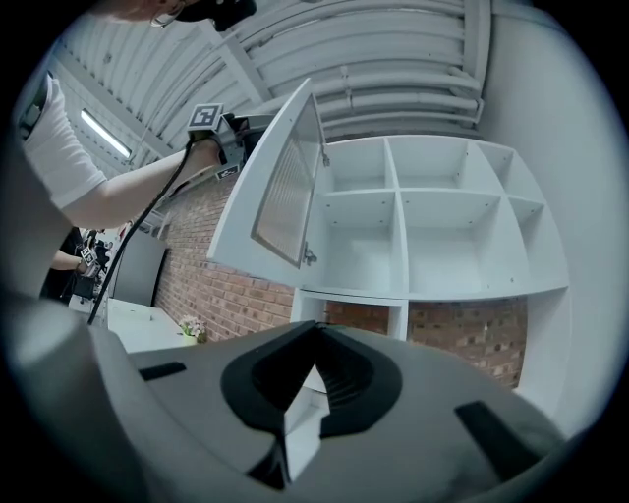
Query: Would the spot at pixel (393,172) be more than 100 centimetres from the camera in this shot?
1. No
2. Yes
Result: 1. No
